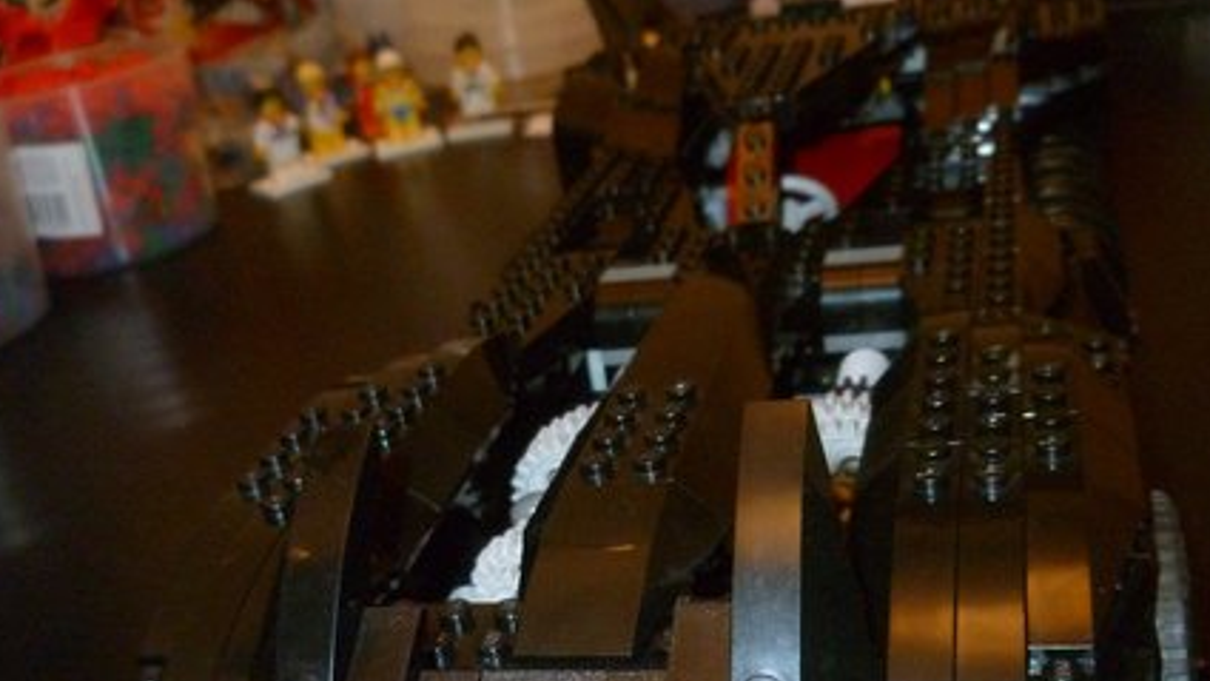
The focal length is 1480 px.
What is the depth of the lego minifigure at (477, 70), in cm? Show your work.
Opposite edges: (472, 32), (471, 120)
Physical span ≈ 4.4 cm
Span in the image = √((472 − 471)² + (120 − 32)²) = 88 px
Depth = focal length × physical span / span in the image = 1480 × 4.4 / 88 = 74.0 cm
